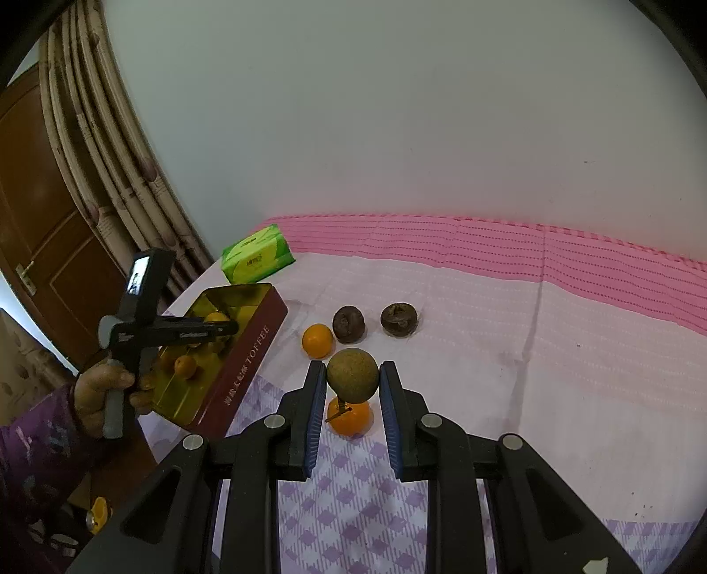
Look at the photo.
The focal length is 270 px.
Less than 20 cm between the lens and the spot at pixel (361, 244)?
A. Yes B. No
B
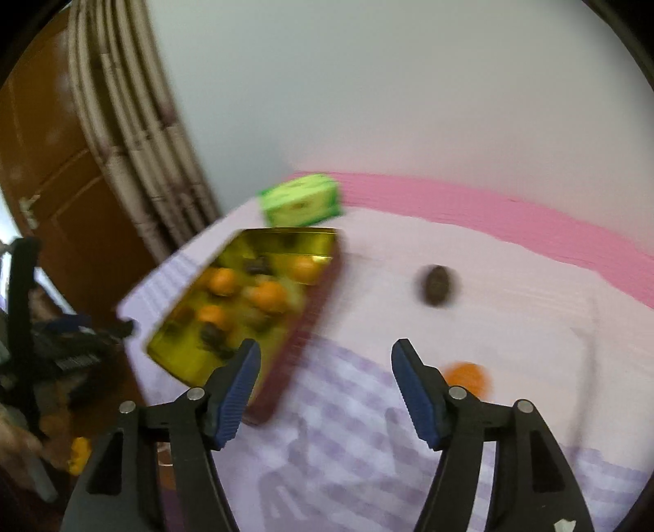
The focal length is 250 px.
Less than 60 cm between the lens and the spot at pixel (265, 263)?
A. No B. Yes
B
